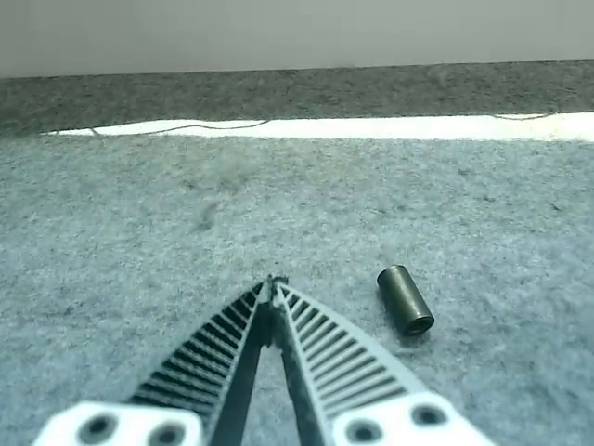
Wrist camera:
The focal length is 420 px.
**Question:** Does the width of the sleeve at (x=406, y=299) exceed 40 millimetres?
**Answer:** no

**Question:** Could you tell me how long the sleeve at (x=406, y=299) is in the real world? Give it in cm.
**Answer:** around 3.8 centimetres

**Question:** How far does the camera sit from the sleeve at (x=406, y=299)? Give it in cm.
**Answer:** around 21.6 centimetres

